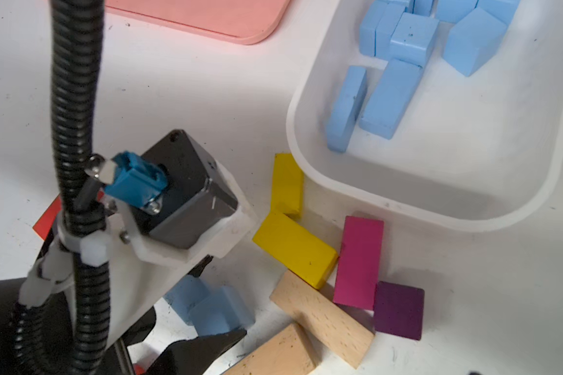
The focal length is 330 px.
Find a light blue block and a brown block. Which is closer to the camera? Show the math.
Light blue block: at (389, 100), depth ~ 26.8 cm
Brown block: at (321, 317), depth ~ 22.8 cm
Comparison: 22.8 < 26.8
Closer: brown block
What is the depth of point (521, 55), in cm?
27.2
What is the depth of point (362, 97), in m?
0.28
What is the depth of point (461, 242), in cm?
24.0
